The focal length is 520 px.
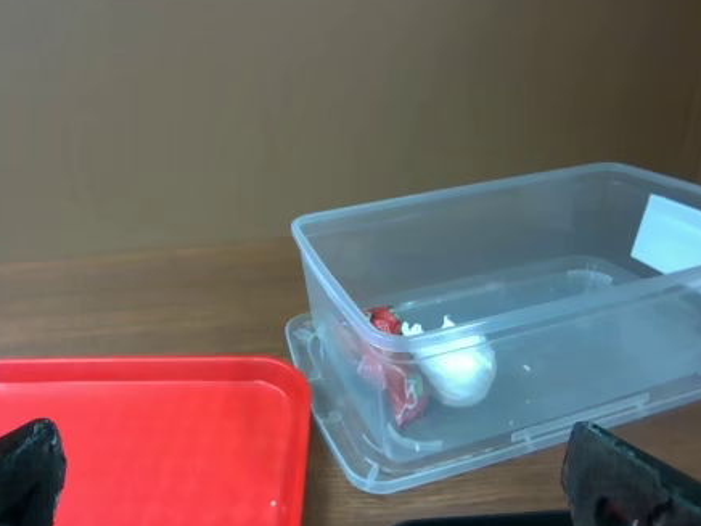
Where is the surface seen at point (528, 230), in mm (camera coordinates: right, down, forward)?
(144, -26, 435)

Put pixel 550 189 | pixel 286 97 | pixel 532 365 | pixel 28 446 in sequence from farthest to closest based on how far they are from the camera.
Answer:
1. pixel 286 97
2. pixel 550 189
3. pixel 532 365
4. pixel 28 446

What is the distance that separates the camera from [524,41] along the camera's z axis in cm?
54.9

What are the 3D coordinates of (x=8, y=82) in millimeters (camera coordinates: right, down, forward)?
(-349, -184, 503)

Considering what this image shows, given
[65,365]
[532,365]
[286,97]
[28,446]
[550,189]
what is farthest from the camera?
[286,97]

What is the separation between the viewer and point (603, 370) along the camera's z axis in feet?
1.13

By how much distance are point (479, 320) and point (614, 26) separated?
44.3cm

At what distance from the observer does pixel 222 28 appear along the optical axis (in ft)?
1.66

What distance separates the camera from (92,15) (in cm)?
48.4

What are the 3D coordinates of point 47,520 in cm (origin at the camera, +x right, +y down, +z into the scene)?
(-5.3, 4.5, 8.8)

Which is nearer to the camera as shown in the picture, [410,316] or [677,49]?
[410,316]

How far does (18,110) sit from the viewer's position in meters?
0.52

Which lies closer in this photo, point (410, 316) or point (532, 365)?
point (532, 365)

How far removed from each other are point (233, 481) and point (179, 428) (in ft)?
0.21

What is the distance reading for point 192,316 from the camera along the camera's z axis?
0.48 m

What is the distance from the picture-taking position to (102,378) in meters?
0.39

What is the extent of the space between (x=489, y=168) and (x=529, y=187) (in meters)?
0.18

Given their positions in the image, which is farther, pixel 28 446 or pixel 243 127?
pixel 243 127

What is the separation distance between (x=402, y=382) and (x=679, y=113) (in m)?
0.53

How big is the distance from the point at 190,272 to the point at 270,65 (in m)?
0.23

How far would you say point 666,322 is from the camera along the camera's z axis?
1.096 ft

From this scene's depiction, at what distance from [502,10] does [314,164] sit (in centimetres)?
24.8

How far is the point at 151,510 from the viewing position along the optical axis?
291 millimetres
